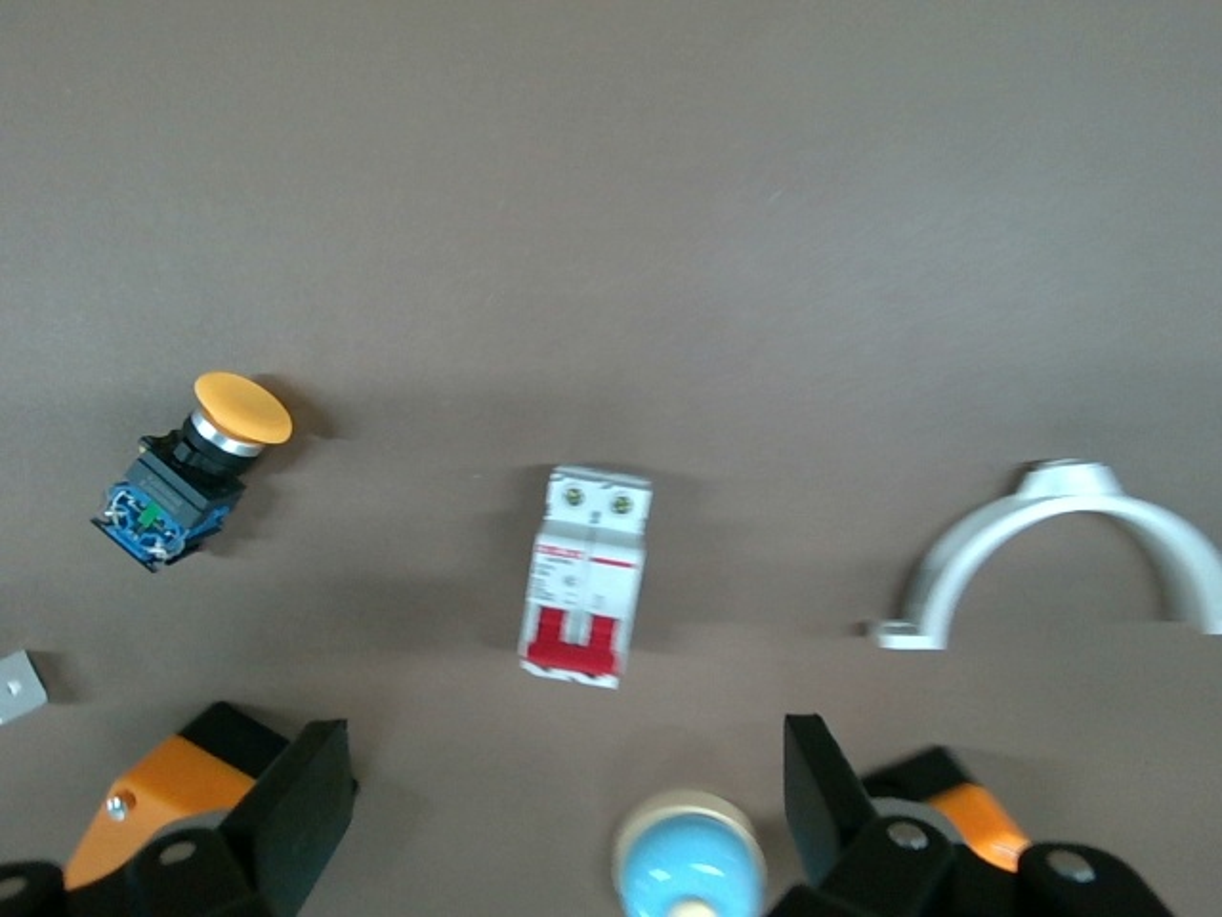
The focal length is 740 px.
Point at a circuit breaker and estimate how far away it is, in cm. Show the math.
Pixel: (589, 574)
Endpoints: (567, 681), (602, 472)
Size in pixels = √((602 − 567)² + (681 − 472)²) = 212 px
Real size ≈ 7.6 cm
Distance = focal length × real size / size in pixels = 740 × 7.6 / 212 = 26.5 cm
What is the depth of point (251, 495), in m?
0.315
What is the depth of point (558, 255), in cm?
29.7
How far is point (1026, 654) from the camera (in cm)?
31.7
